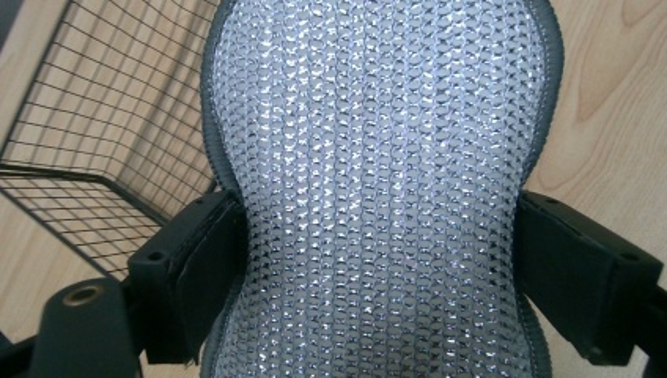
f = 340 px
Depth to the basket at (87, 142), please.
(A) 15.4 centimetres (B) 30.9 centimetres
(B) 30.9 centimetres
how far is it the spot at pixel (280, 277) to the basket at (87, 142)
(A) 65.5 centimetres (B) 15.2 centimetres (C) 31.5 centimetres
(C) 31.5 centimetres
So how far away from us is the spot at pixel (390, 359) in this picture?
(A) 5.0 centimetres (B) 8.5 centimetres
(B) 8.5 centimetres
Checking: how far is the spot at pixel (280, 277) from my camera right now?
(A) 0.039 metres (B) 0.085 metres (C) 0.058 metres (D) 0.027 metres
(B) 0.085 metres
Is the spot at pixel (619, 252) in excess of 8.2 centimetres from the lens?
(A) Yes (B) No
(B) No
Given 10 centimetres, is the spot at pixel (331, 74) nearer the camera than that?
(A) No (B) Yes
(B) Yes
